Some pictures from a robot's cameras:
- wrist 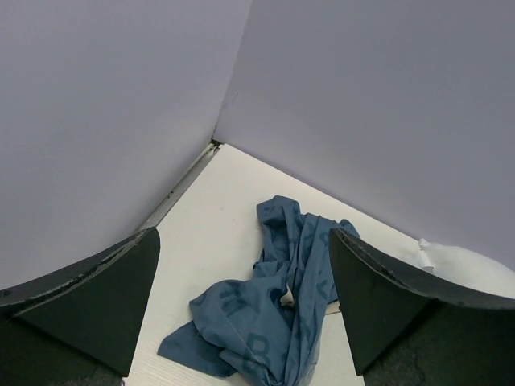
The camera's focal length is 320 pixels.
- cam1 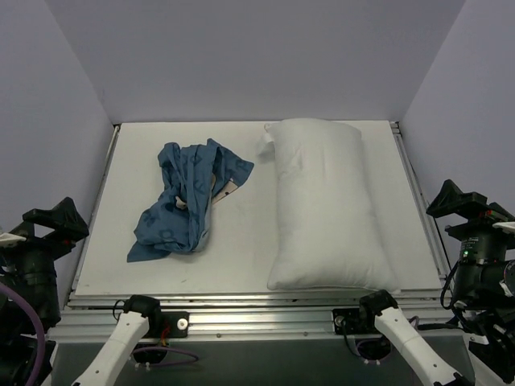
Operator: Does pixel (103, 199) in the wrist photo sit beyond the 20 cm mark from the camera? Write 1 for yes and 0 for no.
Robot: 1
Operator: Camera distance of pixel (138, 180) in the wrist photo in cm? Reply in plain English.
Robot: Its depth is about 58.8 cm.
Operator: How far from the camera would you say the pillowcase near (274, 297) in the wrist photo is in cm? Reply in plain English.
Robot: It's about 55.7 cm away.
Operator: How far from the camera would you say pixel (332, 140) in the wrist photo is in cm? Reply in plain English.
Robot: Estimated at 84.0 cm.
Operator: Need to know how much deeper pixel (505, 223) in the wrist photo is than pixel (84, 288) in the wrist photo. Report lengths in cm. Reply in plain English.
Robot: Pixel (505, 223) in the wrist photo sits 73.2 cm further back.
